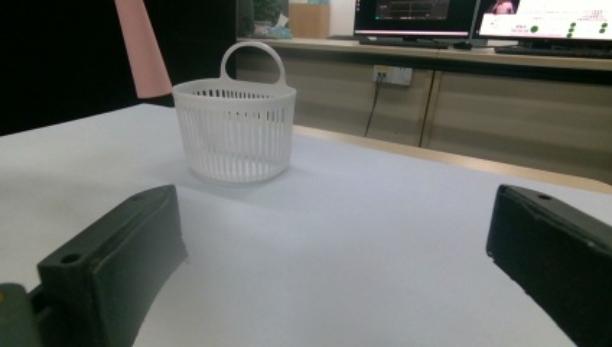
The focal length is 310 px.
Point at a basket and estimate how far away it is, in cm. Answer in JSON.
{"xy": [234, 138], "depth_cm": 31.7}
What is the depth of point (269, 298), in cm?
20.4
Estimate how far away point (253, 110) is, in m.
0.307
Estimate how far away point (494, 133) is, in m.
1.362
